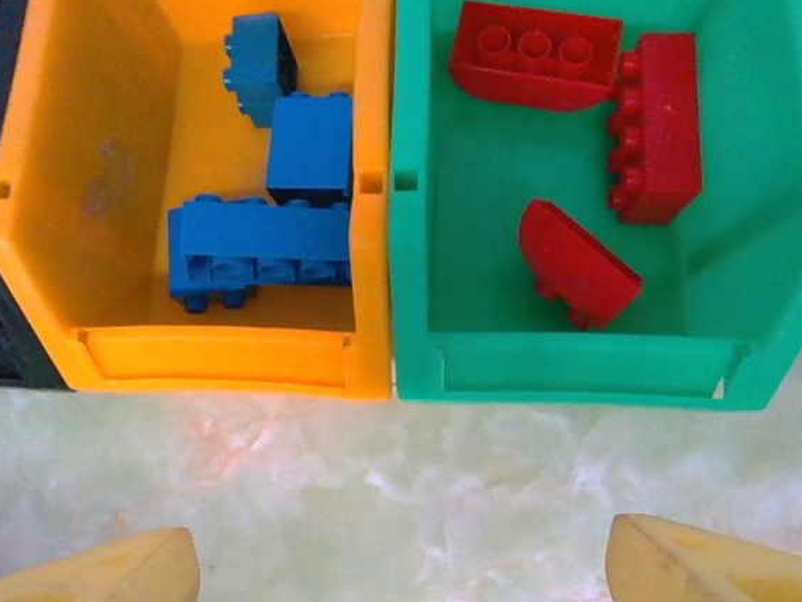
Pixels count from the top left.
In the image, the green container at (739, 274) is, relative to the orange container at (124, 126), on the right.
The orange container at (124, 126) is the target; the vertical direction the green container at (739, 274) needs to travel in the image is up.
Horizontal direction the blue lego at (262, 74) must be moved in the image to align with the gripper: right.
